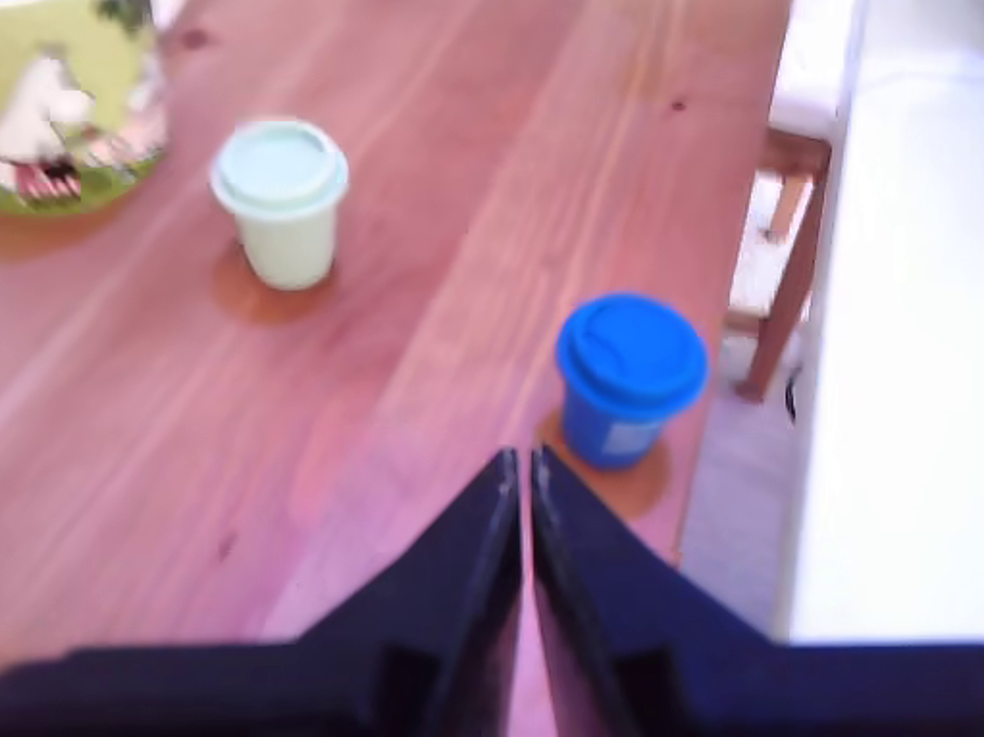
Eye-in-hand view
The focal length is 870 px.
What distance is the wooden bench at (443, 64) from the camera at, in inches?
approximately 13.5 inches
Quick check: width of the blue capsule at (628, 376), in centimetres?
approximately 3.4 centimetres
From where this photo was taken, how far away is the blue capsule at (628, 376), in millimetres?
approximately 202 millimetres
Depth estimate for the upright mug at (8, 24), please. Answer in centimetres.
approximately 21.7 centimetres
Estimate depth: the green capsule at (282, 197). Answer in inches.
approximately 9.1 inches
